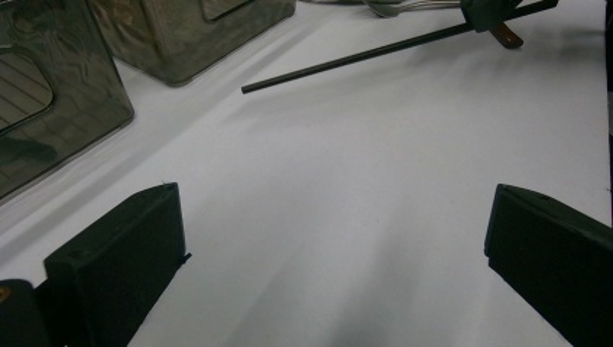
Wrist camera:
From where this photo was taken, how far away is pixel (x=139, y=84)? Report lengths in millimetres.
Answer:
217 millimetres.
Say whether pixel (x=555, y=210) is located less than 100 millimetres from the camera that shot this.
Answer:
yes
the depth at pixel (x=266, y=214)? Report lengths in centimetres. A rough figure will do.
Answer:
Roughly 16 centimetres from the viewpoint.
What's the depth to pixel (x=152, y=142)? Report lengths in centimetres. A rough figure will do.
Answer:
19 centimetres or so.
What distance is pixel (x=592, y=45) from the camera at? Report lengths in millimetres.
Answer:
I'd estimate 291 millimetres.
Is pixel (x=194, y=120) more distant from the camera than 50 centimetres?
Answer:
no
